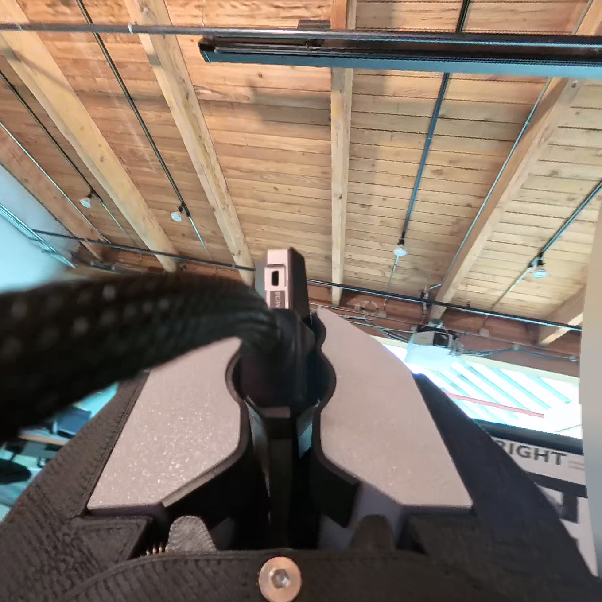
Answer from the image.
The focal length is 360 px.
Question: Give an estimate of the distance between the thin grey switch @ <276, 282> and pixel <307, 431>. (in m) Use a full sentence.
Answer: The thin grey switch @ <276, 282> and pixel <307, 431> sit about 0.05 meters from each other.

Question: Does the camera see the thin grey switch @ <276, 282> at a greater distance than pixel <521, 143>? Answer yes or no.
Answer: No

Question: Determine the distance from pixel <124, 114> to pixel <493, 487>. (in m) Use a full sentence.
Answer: The distance from pixel <124, 114> to pixel <493, 487> is 4.05 meters.

